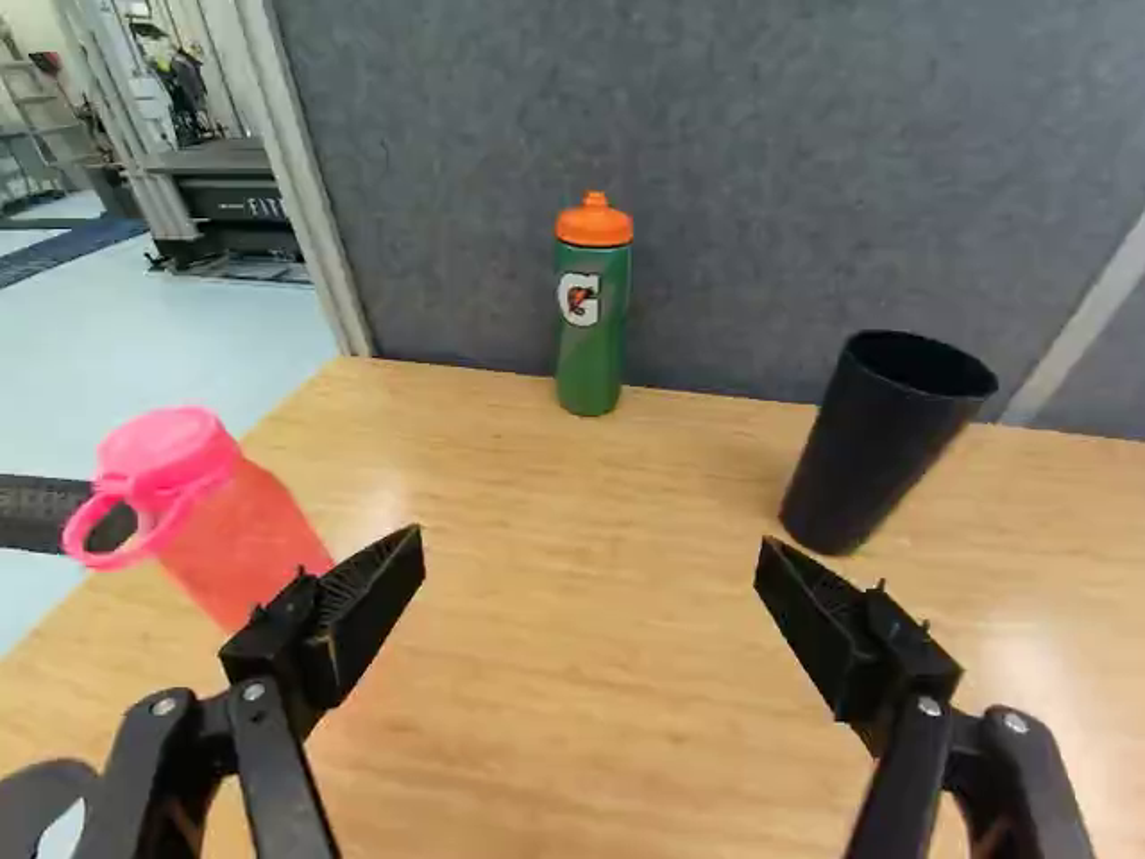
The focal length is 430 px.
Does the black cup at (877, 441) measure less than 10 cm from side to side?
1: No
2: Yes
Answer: 2
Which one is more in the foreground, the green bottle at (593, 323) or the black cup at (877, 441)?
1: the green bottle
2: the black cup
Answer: 2
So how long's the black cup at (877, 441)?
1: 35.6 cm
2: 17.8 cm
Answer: 2
